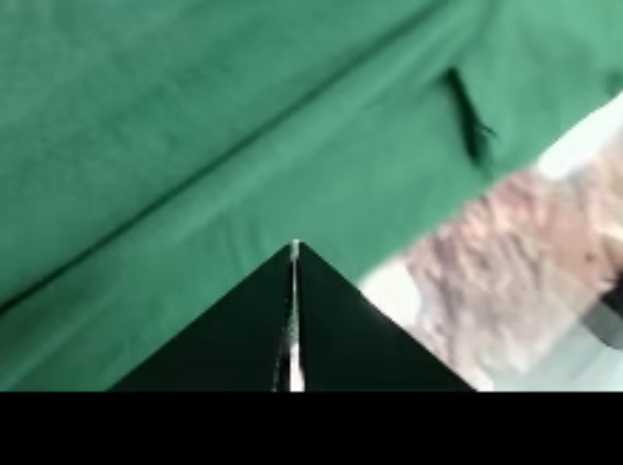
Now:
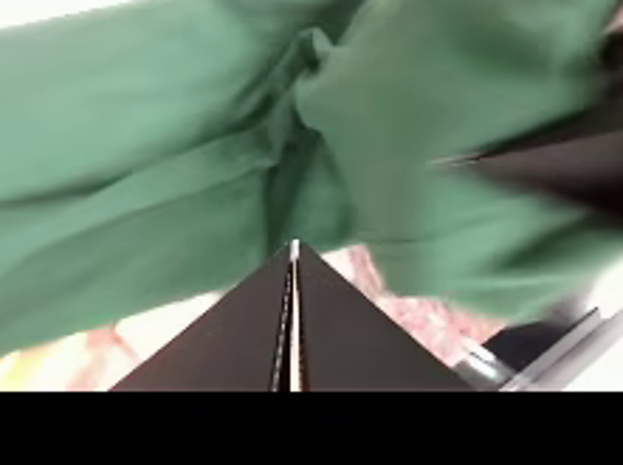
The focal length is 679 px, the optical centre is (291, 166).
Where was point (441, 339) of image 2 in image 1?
[541, 322]
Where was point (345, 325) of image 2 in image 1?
on the gripper
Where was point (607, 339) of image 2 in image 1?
out of view
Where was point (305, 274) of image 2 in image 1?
on the gripper
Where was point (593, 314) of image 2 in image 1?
out of view
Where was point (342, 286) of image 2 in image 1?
on the gripper
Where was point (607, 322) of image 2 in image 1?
out of view
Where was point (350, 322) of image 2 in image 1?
on the gripper
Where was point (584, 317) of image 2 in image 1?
out of view
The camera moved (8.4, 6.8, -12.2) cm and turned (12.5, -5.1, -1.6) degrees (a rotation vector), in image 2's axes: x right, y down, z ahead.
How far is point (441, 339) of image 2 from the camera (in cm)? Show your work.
Match in image 1: (541, 322)
Lens distortion: small
With the camera's turn undone = (541, 322) rotated by (-12.5, 5.1, 1.6) degrees = (629, 508)
Parallax in x = 629 - 441 = 188 px
Pixels from centre = 629 - 291 = 338 px
Depth = (focal length * move right - pixels from centre * move ahead) / parallax = (679 * 8.4 - 338 * (-12.2)) / 188 = (5703.6 - (-4123.6)) / 188 = 9827.2 / 188 = 52.3 cm
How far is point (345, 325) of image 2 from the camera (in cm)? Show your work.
Match in image 1: it moves with the camera, so can't triangulate
Depth by eye ≈ 12.8 cm
